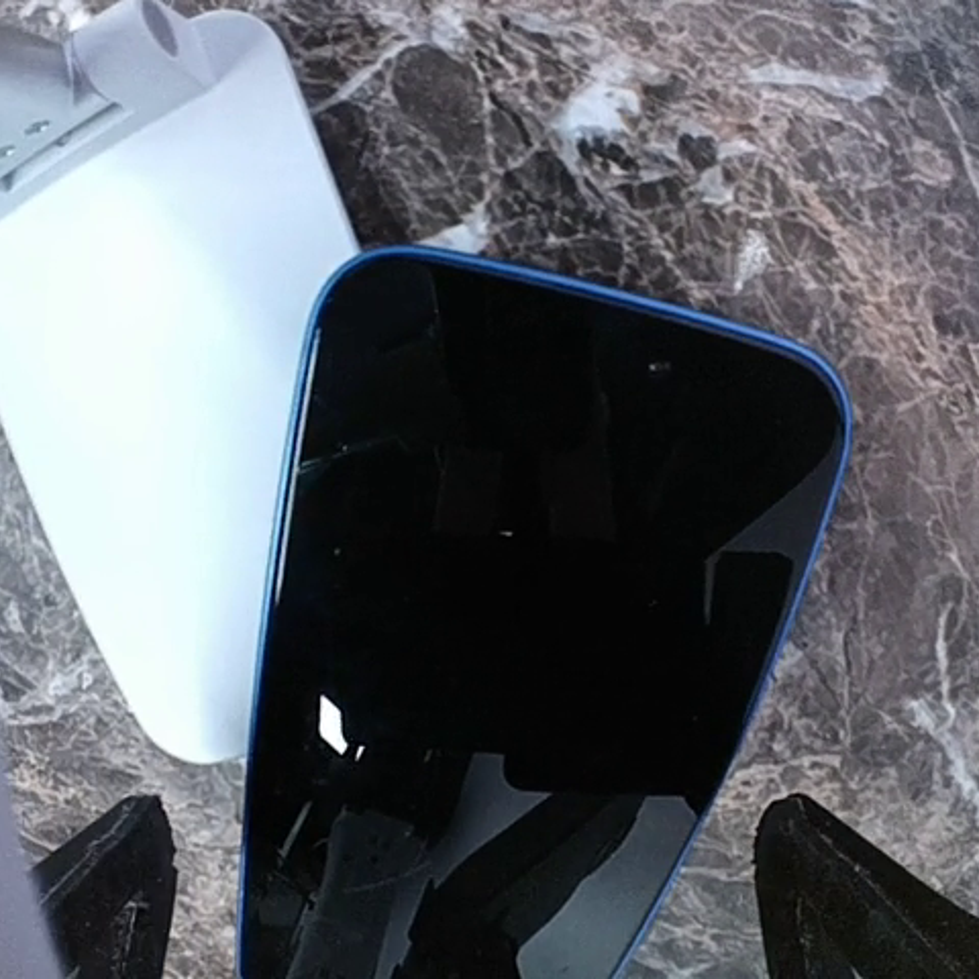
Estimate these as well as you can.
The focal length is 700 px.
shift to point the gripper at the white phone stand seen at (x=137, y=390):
4.8 centimeters left, 6.0 centimeters up
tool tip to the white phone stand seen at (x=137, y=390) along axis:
3.0 centimeters
